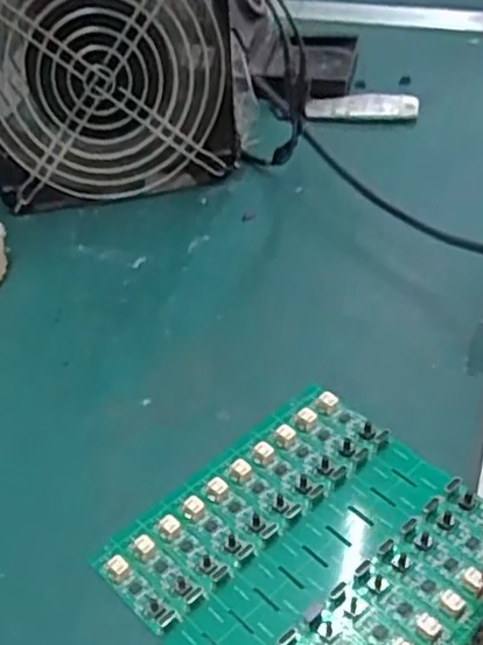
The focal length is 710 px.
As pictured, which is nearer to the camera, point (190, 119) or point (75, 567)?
point (75, 567)

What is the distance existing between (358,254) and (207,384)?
0.131m

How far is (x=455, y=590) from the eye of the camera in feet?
0.860

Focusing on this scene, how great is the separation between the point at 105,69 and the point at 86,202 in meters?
0.080

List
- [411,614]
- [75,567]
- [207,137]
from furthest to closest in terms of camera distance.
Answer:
[207,137]
[75,567]
[411,614]

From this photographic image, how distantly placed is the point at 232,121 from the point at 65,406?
217 mm

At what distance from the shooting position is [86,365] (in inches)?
14.64

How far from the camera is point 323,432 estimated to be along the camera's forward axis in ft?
1.064

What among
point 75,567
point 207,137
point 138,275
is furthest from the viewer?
point 207,137

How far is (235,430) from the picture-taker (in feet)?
1.103

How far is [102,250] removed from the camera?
44.2 cm

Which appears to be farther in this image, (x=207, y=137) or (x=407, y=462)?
(x=207, y=137)

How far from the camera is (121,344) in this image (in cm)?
38.2

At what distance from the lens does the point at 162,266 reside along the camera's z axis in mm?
430

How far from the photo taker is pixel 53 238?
455mm

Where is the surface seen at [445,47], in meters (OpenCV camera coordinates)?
(0.154, -0.200, 0.618)

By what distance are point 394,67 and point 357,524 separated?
1.372 ft

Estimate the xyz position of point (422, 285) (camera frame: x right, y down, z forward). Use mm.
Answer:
(98, -16, 405)

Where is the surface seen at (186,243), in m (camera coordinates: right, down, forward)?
(-0.034, -0.043, 0.445)

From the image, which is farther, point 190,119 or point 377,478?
point 190,119

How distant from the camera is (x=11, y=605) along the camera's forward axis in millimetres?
268

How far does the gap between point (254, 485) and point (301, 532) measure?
0.102 ft

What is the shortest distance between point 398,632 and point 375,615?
1.1 centimetres
